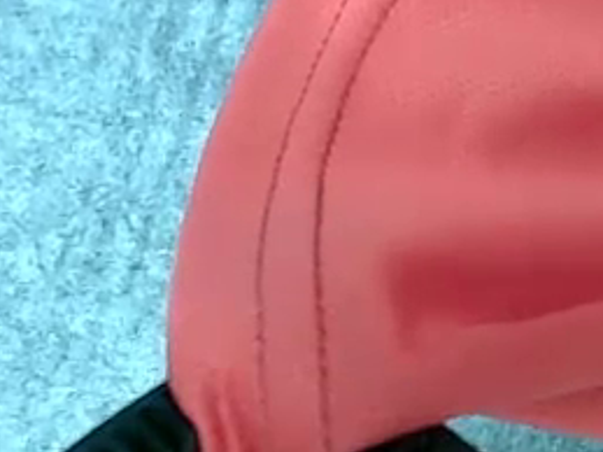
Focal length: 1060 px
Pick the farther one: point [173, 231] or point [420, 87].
point [173, 231]

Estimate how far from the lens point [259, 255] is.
about 127 millimetres

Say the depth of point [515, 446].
about 209 millimetres

